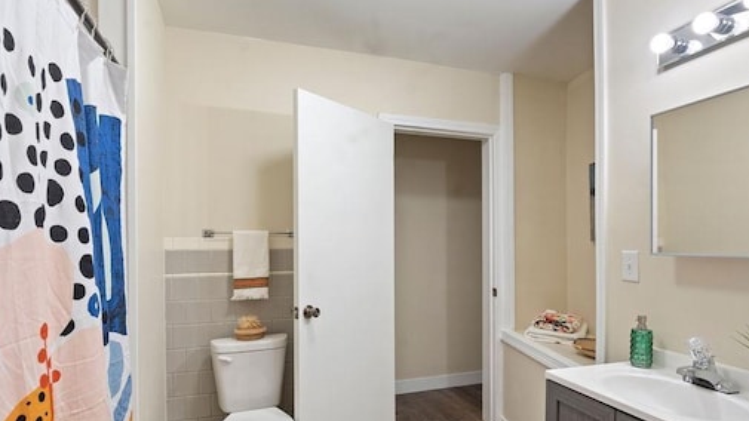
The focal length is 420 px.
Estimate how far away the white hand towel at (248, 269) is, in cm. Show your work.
Edges: (251, 230), (251, 300)
Physical size ≈ 38.0 cm
Apparent size = 300 - 230 = 70 px
Distance = focal length · physical size / apparent size = 420 · 38.0 / 70 = 228.0 cm
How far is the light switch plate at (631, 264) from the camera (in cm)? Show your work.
Edges: (630, 250), (631, 282)
Physical size ≈ 13.7 cm
Apparent size = √((631 - 630)² + (282 - 250)²) = 32 px
Distance = focal length · physical size / apparent size = 420 · 13.7 / 32 = 179.8 cm
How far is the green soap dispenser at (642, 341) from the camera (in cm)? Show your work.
Edges: (641, 315), (641, 368)
Physical size ≈ 20.6 cm
Apparent size = 368 - 315 = 53 px
Distance = focal length · physical size / apparent size = 420 · 20.6 / 53 = 163.2 cm
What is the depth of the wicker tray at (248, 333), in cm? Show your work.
Edges: (233, 334), (266, 333)
Physical size ≈ 17.5 cm
Apparent size = √((266 - 233)² + (334 - 333)²) = 33 px
Distance = focal length · physical size / apparent size = 420 · 17.5 / 33 = 222.7 cm
